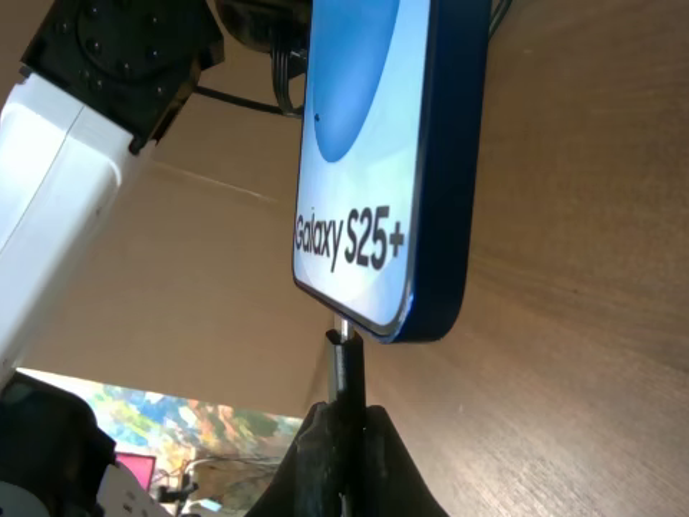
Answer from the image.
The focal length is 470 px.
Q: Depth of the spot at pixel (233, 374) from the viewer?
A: ~87.6 centimetres
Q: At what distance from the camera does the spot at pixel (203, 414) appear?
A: ~235.8 centimetres
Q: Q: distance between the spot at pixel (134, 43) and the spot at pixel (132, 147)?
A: ~4.7 centimetres
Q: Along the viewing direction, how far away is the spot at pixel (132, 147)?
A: ~22.7 centimetres
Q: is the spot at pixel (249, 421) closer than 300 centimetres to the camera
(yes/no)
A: yes
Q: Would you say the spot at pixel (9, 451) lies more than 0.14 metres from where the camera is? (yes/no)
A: yes
